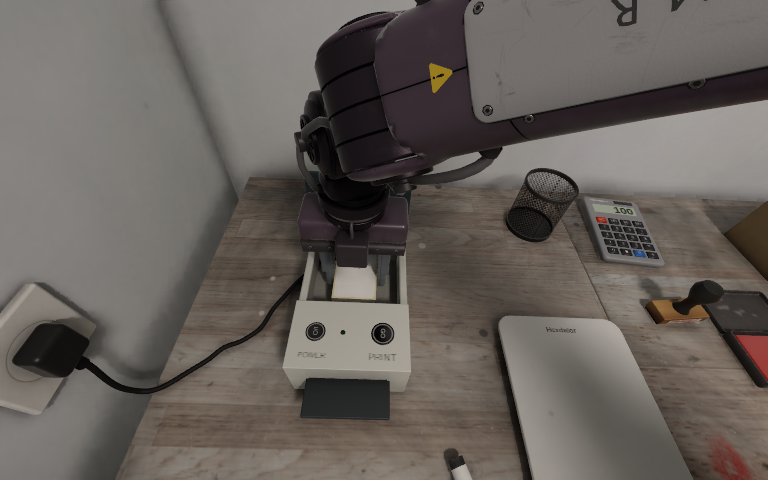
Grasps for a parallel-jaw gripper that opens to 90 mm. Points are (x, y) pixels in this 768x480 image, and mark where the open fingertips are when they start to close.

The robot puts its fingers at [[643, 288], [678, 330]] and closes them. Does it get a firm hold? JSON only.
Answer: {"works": false, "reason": "misses"}

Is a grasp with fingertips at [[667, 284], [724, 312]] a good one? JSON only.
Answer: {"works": true}

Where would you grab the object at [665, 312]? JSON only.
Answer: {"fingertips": [[667, 294], [725, 305]]}

